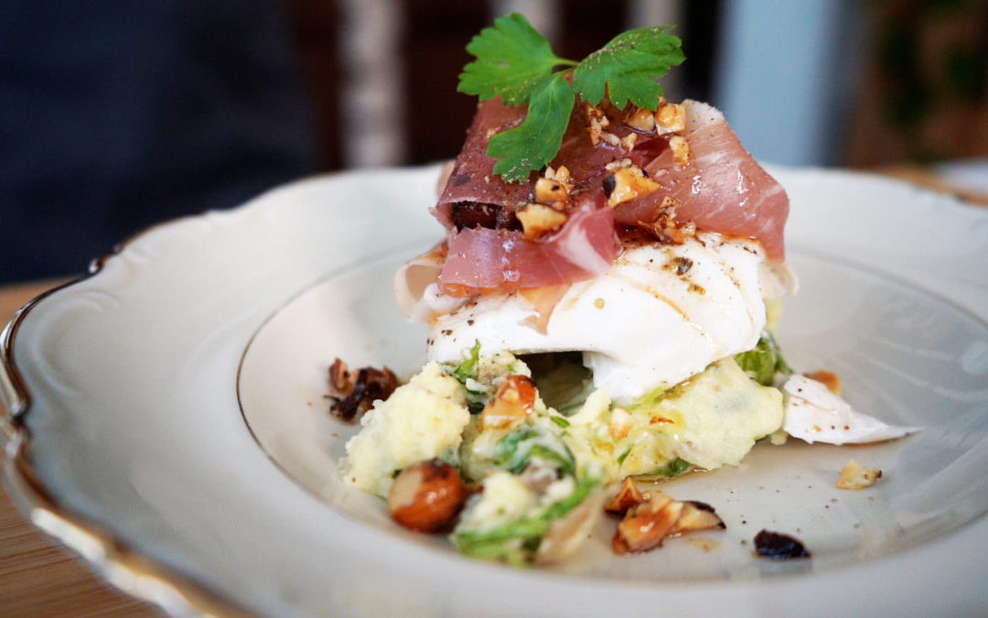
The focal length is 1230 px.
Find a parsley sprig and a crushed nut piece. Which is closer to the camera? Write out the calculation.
Parsley sprig: at (551, 88), depth: about 24.4 cm
Crushed nut piece: at (660, 521), depth: about 21.2 cm
Comparison: 21.2 < 24.4
Closer to the camera: crushed nut piece
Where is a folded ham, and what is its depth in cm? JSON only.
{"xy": [590, 218], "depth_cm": 22.9}
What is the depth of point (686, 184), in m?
0.25
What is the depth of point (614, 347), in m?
0.24
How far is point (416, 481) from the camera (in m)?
0.21
